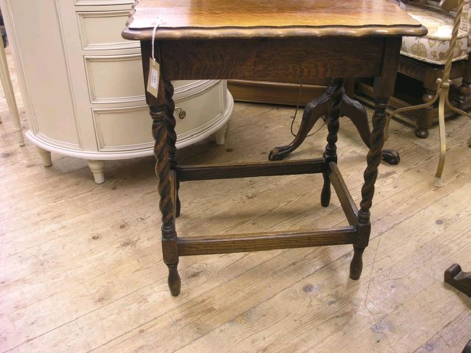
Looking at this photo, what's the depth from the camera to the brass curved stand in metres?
2.57 meters
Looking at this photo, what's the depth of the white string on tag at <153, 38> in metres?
1.72 meters
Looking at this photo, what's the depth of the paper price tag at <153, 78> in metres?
1.79 meters
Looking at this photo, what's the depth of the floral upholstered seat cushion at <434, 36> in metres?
2.67 meters
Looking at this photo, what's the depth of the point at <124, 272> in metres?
2.11 meters
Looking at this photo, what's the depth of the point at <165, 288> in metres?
2.07 meters
